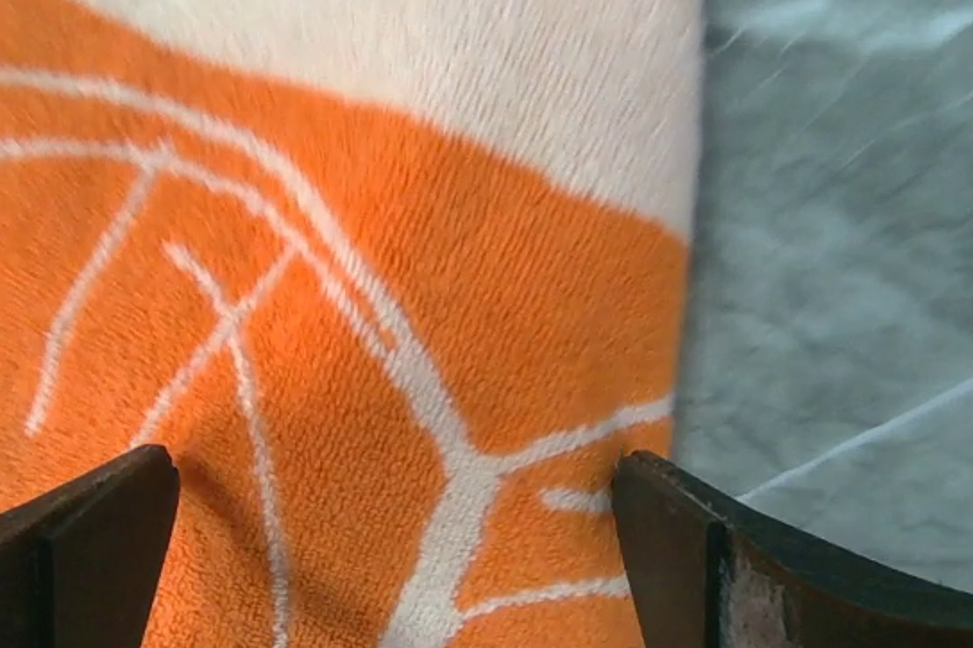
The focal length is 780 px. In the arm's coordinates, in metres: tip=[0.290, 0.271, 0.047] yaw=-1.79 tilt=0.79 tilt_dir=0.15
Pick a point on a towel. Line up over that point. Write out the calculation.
Towel: pixel (222, 201)
Spot straight below the gripper: (393, 466)
Gap right in the image ≈ -0.039 m
Gap up in the image ≈ 0.052 m
Image right, in the arm's axes = (cos(yaw), sin(yaw)) = (cos(-1.79), sin(-1.79)) = (-0.217, -0.976)
Image up, in the arm's axes = (-sin(yaw), cos(yaw)) = (0.976, -0.217)
Move = gap right × image right + gap up × image up = -0.039 × (-0.217, -0.976) + 0.052 × (0.976, -0.217) = (0.059, 0.027) m
New position = tip + move = (0.290, 0.271) + (0.059, 0.027) = (0.349, 0.298) m
Distance to move = √(0.059² + 0.027²) = 0.065 m
Lined up already (within 0.02 m)? 0.065 ≥ 0.02, so no
